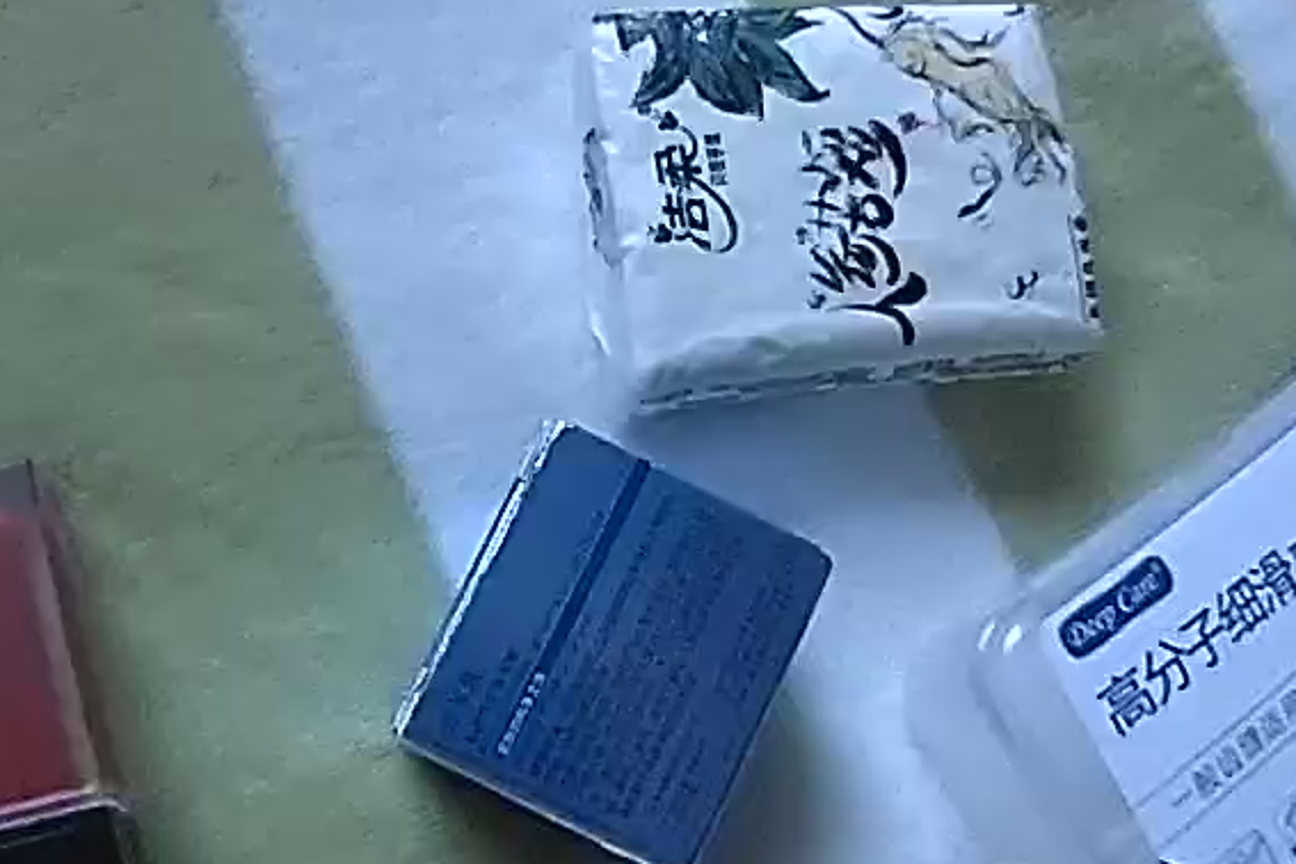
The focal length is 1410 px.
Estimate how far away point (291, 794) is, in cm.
16.2
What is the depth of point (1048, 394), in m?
0.18
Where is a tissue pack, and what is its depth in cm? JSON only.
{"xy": [844, 200], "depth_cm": 16.2}
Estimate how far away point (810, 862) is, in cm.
16.6
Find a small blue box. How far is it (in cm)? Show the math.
Pixel: (616, 680)
Opposite edges: (536, 817), (696, 486)
Size in pixels = √((696 - 536)² + (817 - 486)²) = 368 px
Actual size ≈ 4.0 cm
Depth = focal length × actual size / size in pixels = 1410 × 4.0 / 368 = 15.3 cm
